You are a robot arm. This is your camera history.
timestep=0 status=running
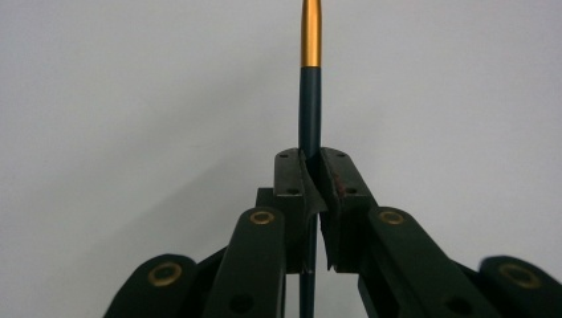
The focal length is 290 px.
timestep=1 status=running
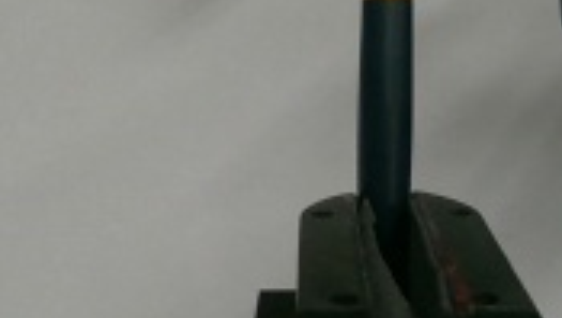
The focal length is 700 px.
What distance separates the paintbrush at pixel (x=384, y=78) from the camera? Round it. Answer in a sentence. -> That's 0.09 meters.
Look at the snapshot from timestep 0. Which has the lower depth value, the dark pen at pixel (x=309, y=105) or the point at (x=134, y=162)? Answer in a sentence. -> The dark pen at pixel (x=309, y=105) is closest.
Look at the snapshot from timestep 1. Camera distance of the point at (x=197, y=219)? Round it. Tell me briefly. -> 0.23 meters from the camera.
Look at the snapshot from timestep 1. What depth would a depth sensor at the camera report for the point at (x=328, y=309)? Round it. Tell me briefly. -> Maybe 0.07 meters.
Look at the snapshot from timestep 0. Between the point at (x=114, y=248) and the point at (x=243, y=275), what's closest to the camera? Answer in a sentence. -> The point at (x=243, y=275) is in front.
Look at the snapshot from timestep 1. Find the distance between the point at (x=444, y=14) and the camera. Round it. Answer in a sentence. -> The camera is 0.31 meters from the point at (x=444, y=14).
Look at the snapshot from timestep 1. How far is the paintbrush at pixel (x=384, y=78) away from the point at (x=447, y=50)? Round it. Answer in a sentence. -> I get 0.22 meters.
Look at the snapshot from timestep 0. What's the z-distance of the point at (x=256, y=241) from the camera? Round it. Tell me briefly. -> 0.06 meters.
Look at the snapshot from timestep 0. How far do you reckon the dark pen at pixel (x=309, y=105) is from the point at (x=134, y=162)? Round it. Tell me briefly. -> Straight line: 0.12 meters.
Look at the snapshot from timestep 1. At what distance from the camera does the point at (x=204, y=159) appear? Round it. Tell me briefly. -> 0.25 meters or so.
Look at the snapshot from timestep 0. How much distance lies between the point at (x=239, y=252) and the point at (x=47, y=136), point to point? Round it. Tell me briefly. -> Roughly 0.17 meters.
